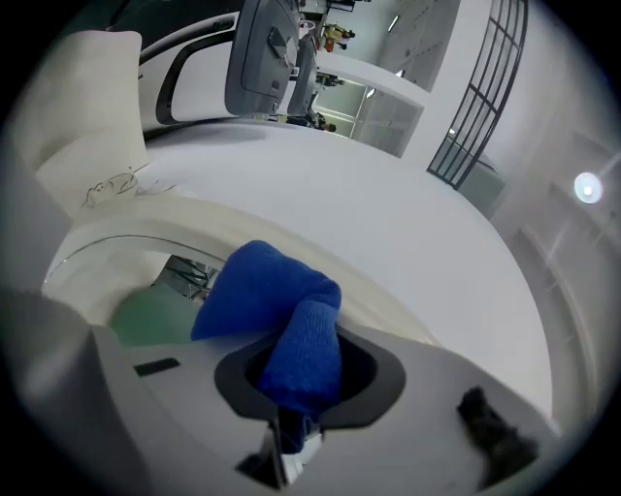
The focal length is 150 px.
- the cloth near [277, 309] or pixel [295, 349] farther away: the cloth near [277, 309]
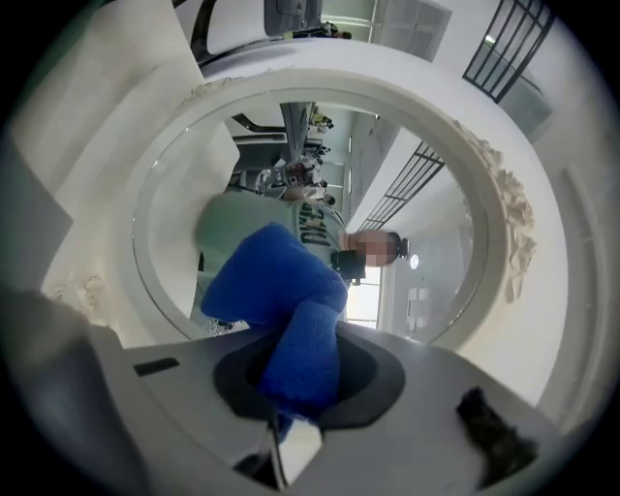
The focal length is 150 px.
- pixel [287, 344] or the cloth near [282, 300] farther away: the cloth near [282, 300]
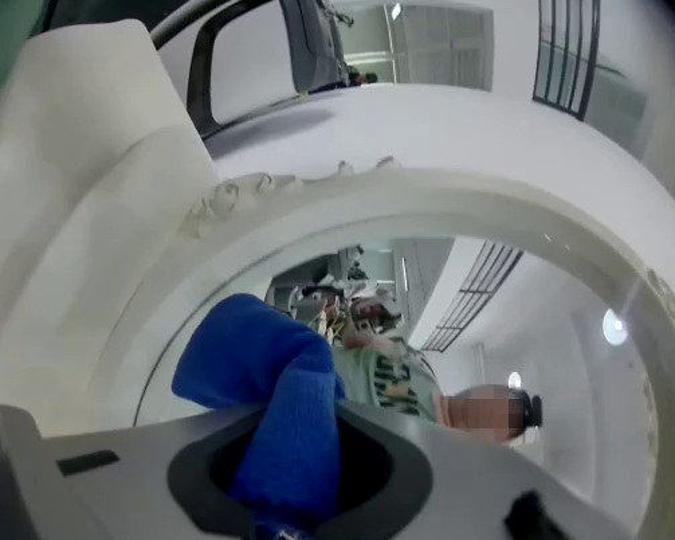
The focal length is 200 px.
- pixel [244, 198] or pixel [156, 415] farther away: pixel [244, 198]
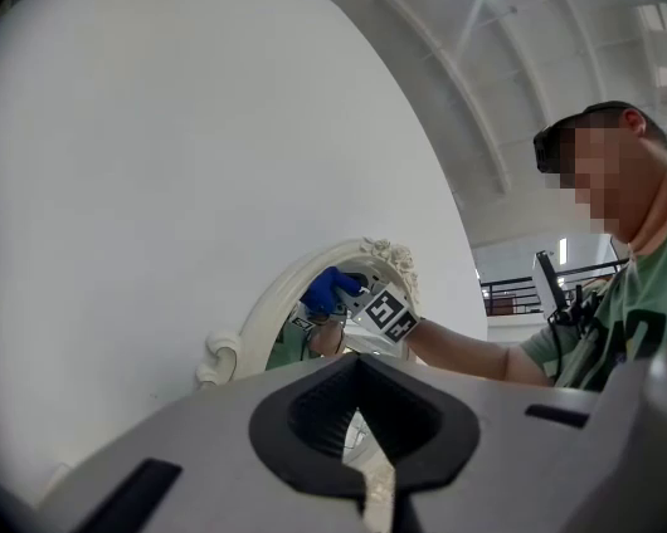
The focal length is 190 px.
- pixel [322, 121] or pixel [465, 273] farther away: pixel [465, 273]
